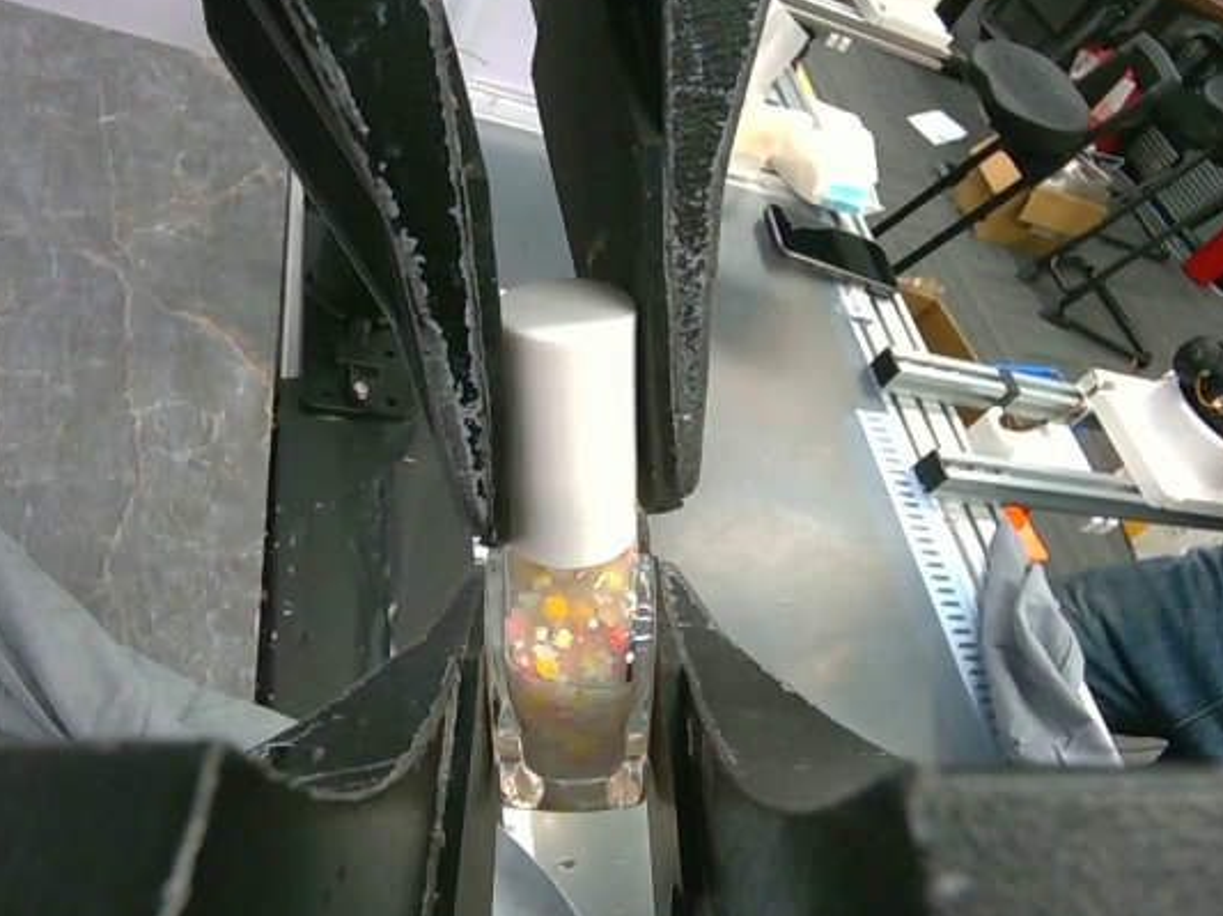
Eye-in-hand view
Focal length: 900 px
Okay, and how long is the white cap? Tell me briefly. It's 3.3 centimetres long.
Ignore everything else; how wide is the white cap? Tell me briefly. Best guess: 1.4 centimetres.
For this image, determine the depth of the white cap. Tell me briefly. The camera is 9.3 centimetres from the white cap.
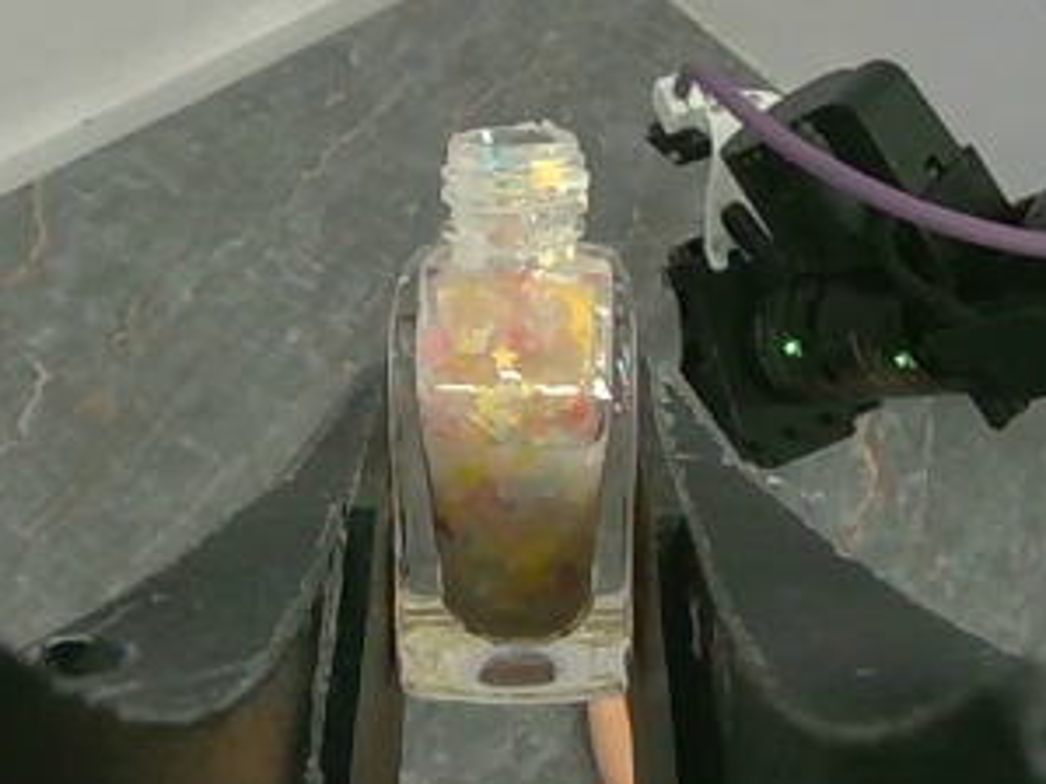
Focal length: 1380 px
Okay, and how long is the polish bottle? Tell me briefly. It's 5.0 centimetres long.
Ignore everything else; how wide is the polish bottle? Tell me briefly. Best guess: 2.0 centimetres.
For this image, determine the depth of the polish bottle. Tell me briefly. The camera is 11.3 centimetres from the polish bottle.
